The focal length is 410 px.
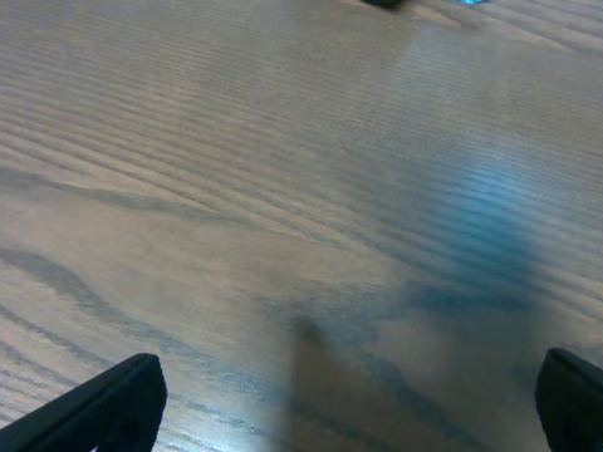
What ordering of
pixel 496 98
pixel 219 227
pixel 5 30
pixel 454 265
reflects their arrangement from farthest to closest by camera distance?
pixel 5 30
pixel 496 98
pixel 219 227
pixel 454 265

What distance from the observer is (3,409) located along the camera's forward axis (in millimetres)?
186

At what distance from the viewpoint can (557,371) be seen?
0.078 metres

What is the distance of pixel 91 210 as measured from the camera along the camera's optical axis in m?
0.225

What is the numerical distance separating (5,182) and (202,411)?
0.168m

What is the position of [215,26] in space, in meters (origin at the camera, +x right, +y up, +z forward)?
(-0.057, 0.134, 0.280)

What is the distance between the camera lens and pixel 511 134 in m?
0.222

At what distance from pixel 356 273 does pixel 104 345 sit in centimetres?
11.9

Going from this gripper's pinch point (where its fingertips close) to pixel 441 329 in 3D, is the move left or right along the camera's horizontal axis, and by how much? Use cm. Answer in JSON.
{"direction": "right", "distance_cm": 5.5}

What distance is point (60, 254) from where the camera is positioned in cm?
21.6

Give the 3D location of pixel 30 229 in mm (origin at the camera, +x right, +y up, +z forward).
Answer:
(-138, -2, 224)

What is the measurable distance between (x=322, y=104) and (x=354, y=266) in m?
0.104

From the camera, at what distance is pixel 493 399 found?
0.165 m

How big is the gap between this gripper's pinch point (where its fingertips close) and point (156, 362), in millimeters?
44

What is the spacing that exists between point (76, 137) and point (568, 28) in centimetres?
31.8

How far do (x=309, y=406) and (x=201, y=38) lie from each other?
0.236 meters

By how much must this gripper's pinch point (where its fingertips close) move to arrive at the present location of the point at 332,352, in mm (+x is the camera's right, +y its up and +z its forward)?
(5, -22, 86)

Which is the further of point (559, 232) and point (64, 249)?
point (64, 249)

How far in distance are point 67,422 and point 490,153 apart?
218 millimetres

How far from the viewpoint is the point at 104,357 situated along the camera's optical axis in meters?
0.191

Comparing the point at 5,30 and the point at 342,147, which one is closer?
the point at 342,147

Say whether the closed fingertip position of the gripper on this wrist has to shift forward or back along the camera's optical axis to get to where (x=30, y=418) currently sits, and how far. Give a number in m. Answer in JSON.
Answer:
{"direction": "back", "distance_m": 0.024}

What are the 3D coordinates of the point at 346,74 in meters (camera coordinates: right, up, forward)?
(0.028, 0.094, 0.252)

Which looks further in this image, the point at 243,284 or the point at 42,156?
the point at 42,156

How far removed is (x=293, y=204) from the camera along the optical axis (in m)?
0.216

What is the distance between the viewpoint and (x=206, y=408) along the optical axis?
0.177 metres

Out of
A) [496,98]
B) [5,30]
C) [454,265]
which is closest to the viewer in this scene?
[454,265]
